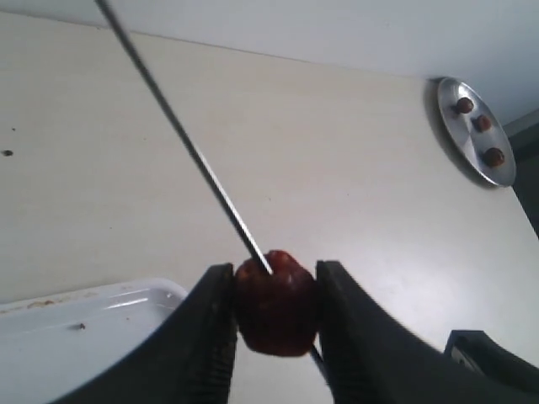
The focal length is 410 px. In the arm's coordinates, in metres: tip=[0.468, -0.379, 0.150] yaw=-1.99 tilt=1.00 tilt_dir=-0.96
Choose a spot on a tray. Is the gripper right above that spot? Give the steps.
Tray: at (61, 340)
Where the gripper would land: (273, 293)
Offset right in the image ≈ -0.012 m
Offset up in the image ≈ -0.001 m
Image right, in the arm's axes = (cos(yaw), sin(yaw)) = (cos(-1.99), sin(-1.99)) = (-0.407, -0.913)
Image up, in the arm's axes = (-sin(yaw), cos(yaw)) = (0.913, -0.407)
Move = offset right × image right + offset up × image up = -0.012 × (-0.407, -0.913) + (-0.001) × (0.913, -0.407) = (0.004, 0.011) m
New position = tip + move = (0.468, -0.379) + (0.004, 0.011) = (0.472, -0.368) m
Distance to move = √(0.004² + 0.011²) = 0.012 m
Lined up (within 0.02 m)? 0.012 < 0.02, so yes
